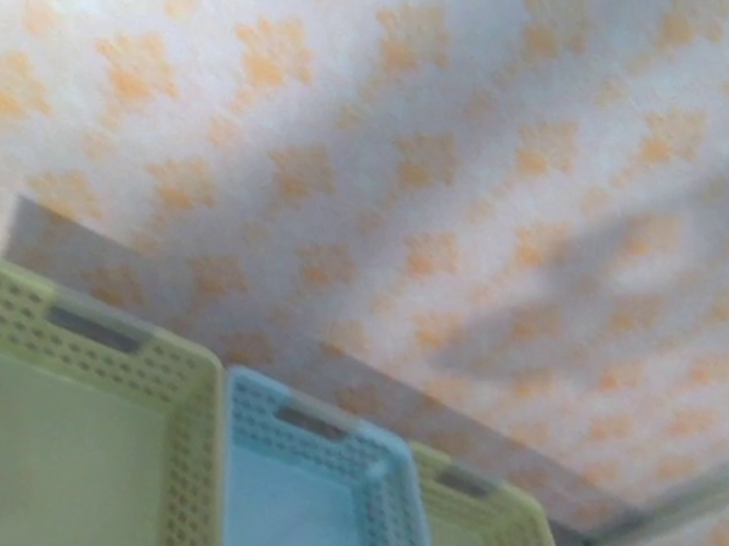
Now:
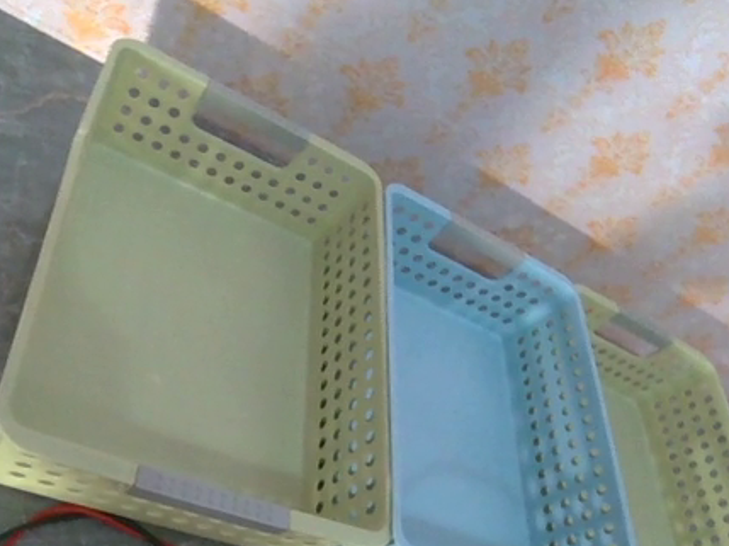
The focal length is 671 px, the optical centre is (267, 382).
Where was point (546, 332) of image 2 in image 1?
[386, 486]
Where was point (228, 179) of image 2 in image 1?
[83, 365]
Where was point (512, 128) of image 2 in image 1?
[343, 309]
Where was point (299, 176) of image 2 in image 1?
[148, 361]
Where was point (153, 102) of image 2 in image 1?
[7, 305]
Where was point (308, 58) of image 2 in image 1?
[157, 255]
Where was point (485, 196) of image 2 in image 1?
[328, 362]
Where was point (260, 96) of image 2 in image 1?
[116, 283]
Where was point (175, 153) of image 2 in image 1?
[30, 345]
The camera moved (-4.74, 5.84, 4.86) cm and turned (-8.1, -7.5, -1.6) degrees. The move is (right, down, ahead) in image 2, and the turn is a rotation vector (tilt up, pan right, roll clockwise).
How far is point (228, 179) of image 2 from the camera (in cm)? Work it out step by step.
In image 1: (83, 365)
Lens distortion: small
Corrected for the turn = (83, 365) rotated by (8.1, 7.5, 1.6) degrees = (175, 267)
Shift in y = 267 - 179 = 88 px
Pixels from centre = 267 - 382 = -115 px
Depth = (focal length * move down - pixels from centre * move ahead) / shift = (671 * 5.84 - (-115) * 4.86) / 88 = (3918.64 - (-558.9)) / 88 = 4477.54 / 88 = 50.9 cm
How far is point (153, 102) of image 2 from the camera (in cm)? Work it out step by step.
In image 1: (7, 305)
Lens distortion: small
Corrected for the turn = (7, 305) rotated by (8.1, 7.5, 1.6) degrees = (102, 206)
Shift in y = 206 - 102 = 104 px
Pixels from centre = 206 - 382 = -176 px
Depth = (focal length * move down - pixels from centre * move ahead) / shift = (671 * 5.84 - (-176) * 4.86) / 104 = (3918.64 - (-855.36)) / 104 = 4774 / 104 = 45.9 cm
